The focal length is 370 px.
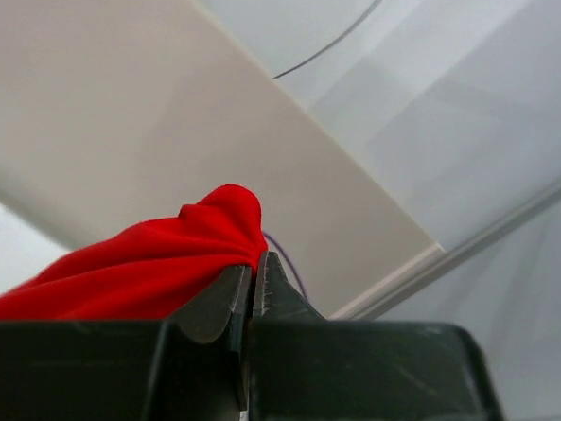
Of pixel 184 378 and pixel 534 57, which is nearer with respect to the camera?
pixel 184 378

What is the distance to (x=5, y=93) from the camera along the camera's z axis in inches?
26.21

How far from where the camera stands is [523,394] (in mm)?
894

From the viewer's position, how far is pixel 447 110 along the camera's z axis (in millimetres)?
747

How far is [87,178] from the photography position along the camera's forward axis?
738 mm

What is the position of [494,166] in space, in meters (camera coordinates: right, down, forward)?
(0.445, -0.091, 0.780)

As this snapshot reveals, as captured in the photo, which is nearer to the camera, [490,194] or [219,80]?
[219,80]

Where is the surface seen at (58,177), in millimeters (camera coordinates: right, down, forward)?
(-451, -67, 737)

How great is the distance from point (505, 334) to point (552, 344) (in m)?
0.096

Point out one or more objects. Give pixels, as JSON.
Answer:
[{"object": "red cloth", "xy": [155, 266]}]

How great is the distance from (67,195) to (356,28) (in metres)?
0.663

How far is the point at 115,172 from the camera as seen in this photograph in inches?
28.85

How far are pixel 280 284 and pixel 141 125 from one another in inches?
26.29

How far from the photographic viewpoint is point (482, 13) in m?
0.678

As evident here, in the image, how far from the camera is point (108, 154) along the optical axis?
2.351 feet

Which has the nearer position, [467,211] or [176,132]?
[176,132]

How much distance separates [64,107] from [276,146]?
40.1 cm

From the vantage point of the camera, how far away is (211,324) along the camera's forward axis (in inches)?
2.99
